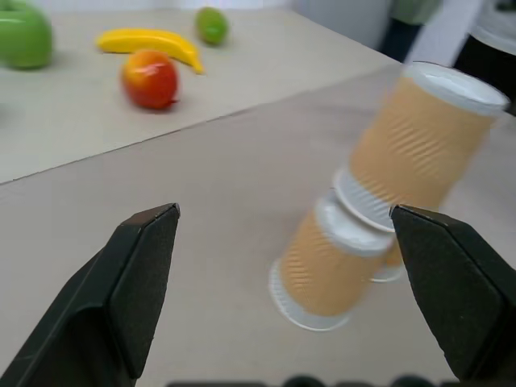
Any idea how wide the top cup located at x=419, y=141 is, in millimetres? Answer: Approximately 57 millimetres.
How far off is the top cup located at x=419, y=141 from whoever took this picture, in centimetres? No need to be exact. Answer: 16 centimetres.
